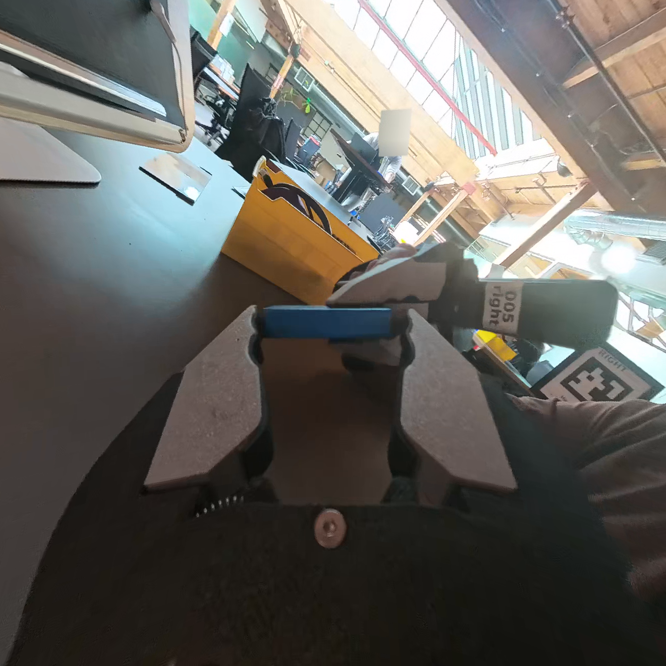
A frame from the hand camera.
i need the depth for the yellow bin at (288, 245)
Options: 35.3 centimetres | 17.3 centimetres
35.3 centimetres

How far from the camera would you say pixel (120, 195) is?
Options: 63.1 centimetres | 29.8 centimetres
29.8 centimetres

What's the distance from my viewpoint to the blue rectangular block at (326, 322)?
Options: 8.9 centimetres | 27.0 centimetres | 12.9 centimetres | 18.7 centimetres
12.9 centimetres

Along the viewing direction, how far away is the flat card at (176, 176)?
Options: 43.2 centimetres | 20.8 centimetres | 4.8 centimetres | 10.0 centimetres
43.2 centimetres

